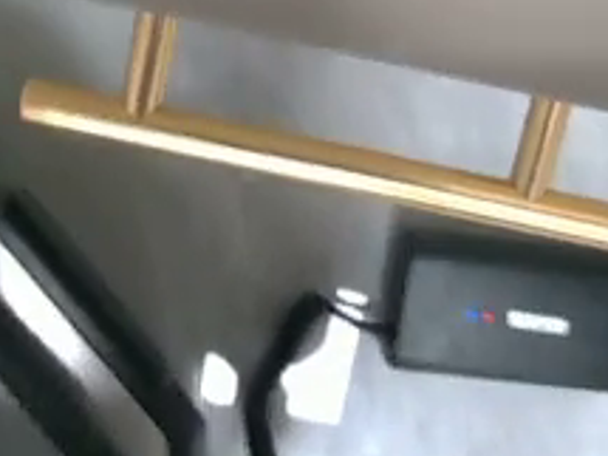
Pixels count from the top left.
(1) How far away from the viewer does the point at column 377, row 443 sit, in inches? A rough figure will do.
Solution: The point at column 377, row 443 sits about 29in away.
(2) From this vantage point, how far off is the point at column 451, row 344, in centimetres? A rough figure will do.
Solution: It's 71cm away.
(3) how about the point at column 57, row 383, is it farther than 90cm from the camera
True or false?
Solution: false
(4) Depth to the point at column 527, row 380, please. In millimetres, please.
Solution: Roughly 726mm.
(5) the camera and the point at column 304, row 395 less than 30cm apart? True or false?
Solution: false
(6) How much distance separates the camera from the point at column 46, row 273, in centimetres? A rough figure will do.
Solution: 44cm from the camera.
